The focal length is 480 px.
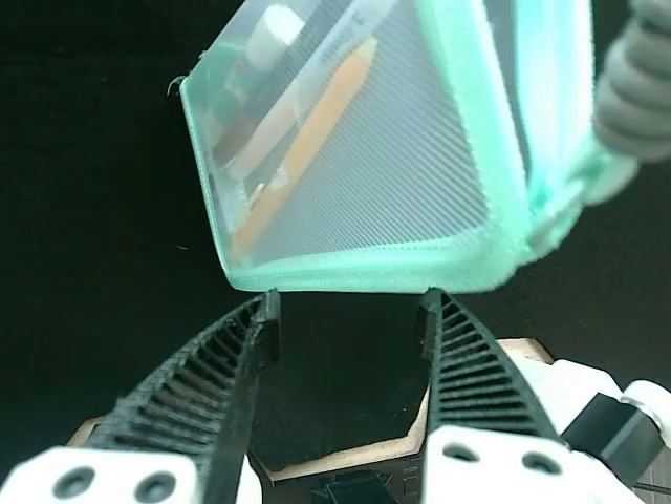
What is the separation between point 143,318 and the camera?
0.328 m

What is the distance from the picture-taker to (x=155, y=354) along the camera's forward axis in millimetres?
320

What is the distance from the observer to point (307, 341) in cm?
30.9

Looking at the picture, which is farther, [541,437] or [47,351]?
[47,351]

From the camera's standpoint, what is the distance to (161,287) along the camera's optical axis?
1.085 feet

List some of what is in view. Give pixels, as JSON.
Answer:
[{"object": "pencil", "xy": [316, 138]}]

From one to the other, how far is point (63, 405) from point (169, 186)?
0.541ft

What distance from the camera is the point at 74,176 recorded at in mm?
354

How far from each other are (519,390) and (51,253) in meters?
0.351

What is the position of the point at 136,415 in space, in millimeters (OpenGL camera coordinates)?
(-33, -30, -86)

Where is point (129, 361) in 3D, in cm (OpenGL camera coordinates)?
(-13.1, -7.8, -32.2)

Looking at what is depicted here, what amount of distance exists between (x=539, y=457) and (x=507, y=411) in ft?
0.035

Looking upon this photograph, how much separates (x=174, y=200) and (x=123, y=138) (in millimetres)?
62

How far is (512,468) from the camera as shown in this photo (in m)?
0.074

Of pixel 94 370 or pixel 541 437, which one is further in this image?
pixel 94 370

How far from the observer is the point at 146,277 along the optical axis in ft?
1.097

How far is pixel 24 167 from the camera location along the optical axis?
0.353m
